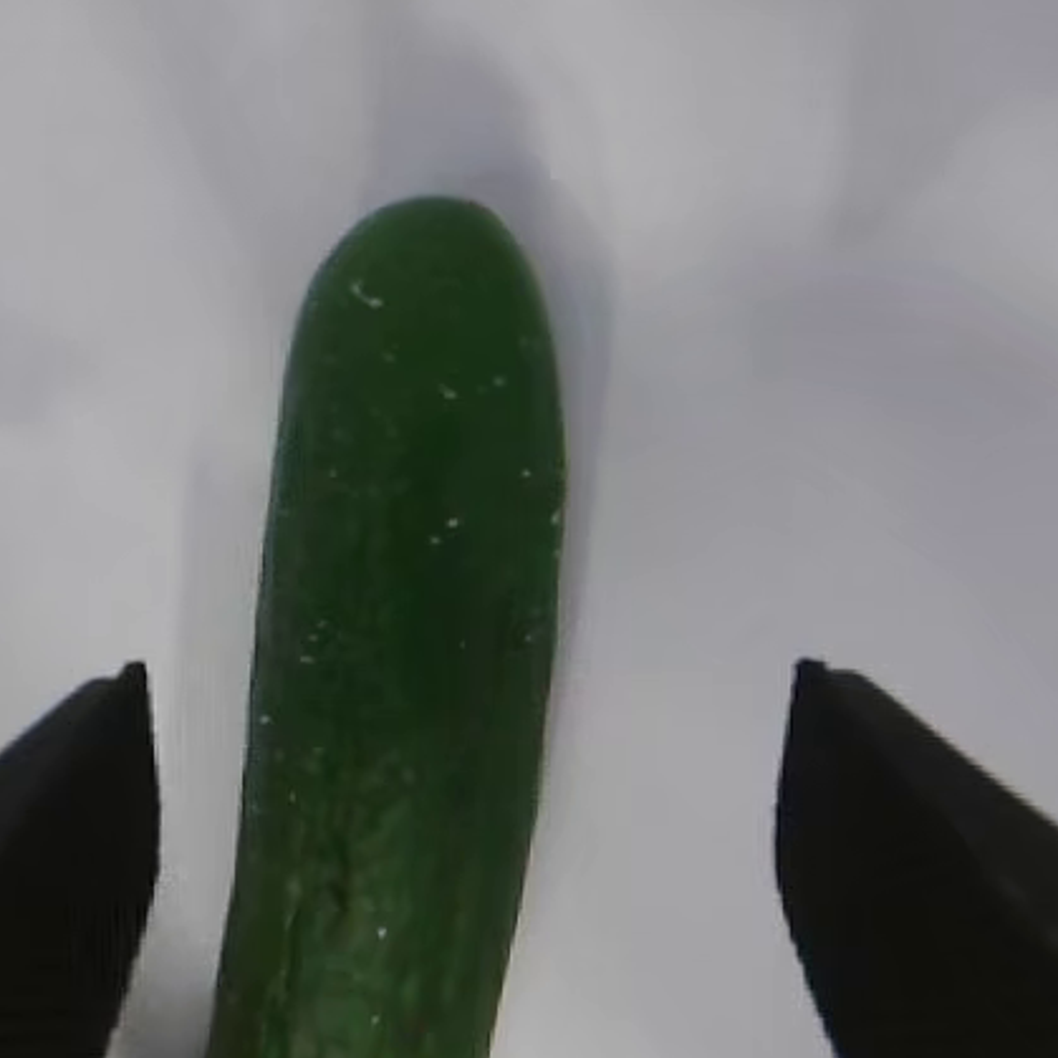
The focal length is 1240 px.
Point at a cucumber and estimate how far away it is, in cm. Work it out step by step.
Location: (410, 554)
Edge pixels: (252, 664), (545, 702)
Size in pixels = √((545 - 252)² + (702 - 664)²) = 295 px
Physical size ≈ 3.9 cm
Distance = focal length · physical size / size in pixels = 1240 · 3.9 / 295 = 16.4 cm
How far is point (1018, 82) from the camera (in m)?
0.188
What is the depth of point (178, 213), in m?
0.189
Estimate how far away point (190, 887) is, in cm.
19.3
